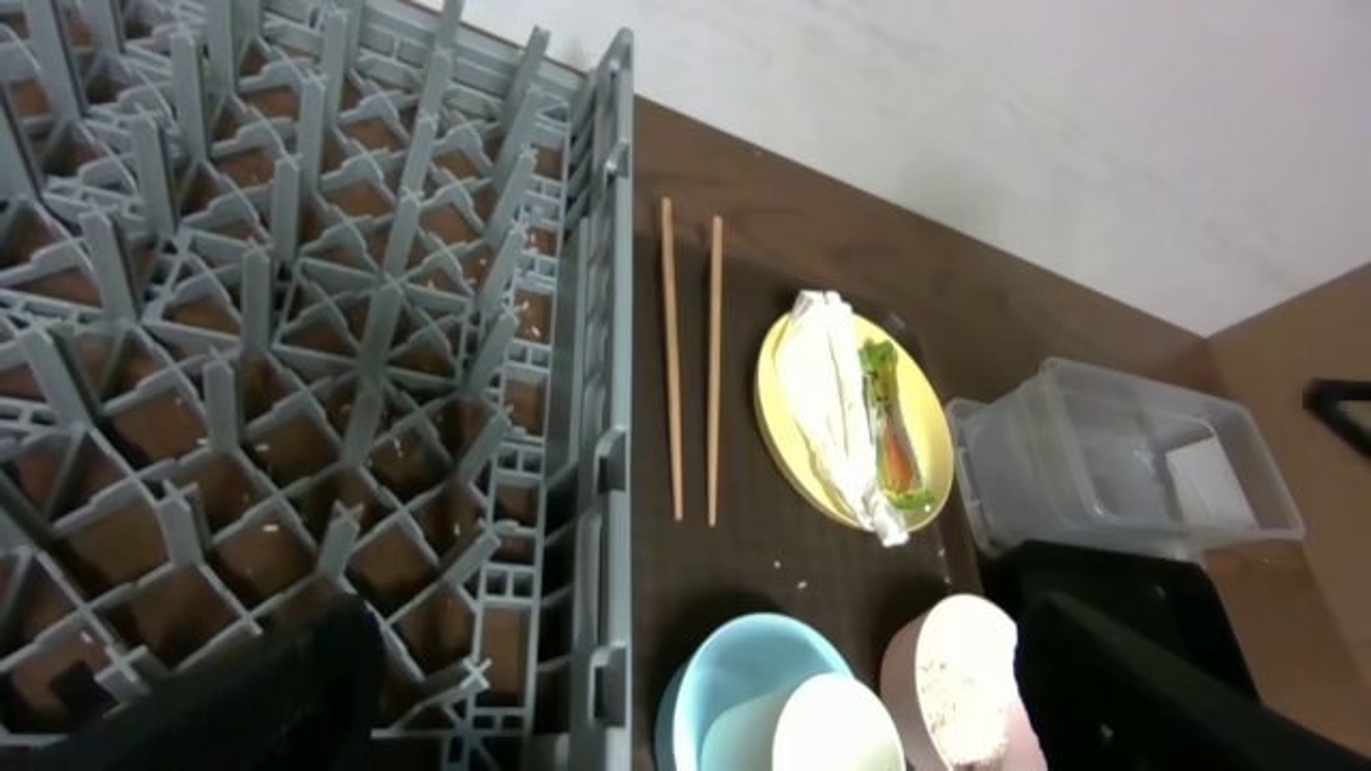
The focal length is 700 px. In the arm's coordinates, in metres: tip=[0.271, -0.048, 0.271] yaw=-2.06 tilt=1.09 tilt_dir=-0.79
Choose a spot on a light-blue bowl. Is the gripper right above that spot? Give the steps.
Light-blue bowl: pixel (763, 652)
Where the gripper would land: (380, 751)
Offset right in the image ≈ 0.184 m
Offset up in the image ≈ 0.055 m
Image right, in the arm's axes = (cos(yaw), sin(yaw)) = (cos(-2.06), sin(-2.06)) = (-0.470, -0.883)
Image up, in the arm's axes = (-sin(yaw), cos(yaw)) = (0.883, -0.470)
Move = offset right * image right + offset up * image up = 0.184 * (-0.470, -0.883) + 0.055 * (0.883, -0.470) = (-0.038, -0.188) m
New position = tip + move = (0.271, -0.048) + (-0.038, -0.188) = (0.233, -0.236) m
Length of the move = sqrt((-0.038)^2 + (-0.188)^2) = 0.192 m
Lined up (within 0.02 m)? 0.192 >= 0.02, so no
